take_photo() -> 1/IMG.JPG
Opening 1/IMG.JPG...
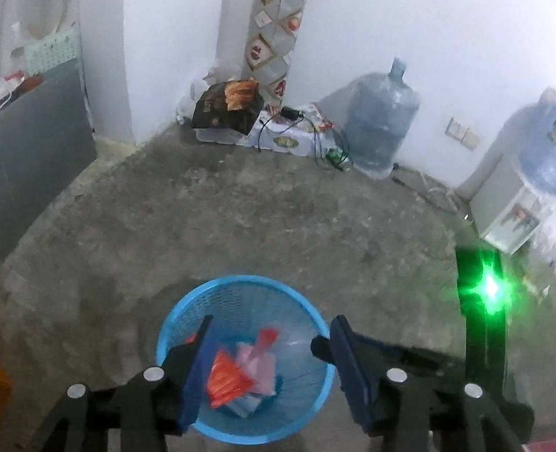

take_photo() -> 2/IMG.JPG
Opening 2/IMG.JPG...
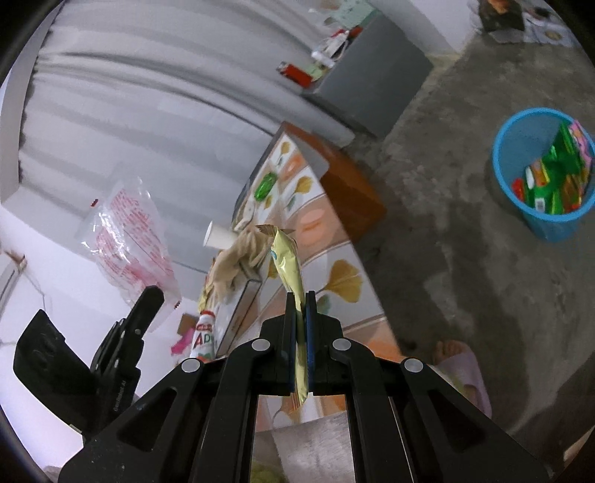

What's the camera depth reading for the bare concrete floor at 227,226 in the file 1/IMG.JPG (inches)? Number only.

29.2

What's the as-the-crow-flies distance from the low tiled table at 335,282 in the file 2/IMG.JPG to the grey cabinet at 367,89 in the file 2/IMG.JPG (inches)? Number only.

37.0

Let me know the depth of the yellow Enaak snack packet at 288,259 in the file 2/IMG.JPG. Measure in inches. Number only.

5.2

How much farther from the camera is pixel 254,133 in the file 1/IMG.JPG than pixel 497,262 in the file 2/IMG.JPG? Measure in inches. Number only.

21.6

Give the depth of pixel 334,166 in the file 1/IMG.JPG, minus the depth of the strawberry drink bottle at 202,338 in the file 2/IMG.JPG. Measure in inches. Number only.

23.5

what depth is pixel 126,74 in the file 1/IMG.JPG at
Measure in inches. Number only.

27.8

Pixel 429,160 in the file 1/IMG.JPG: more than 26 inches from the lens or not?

yes

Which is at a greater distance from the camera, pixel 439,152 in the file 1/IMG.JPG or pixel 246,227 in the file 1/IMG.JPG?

pixel 439,152 in the file 1/IMG.JPG

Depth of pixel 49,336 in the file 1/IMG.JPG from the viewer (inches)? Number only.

16.9

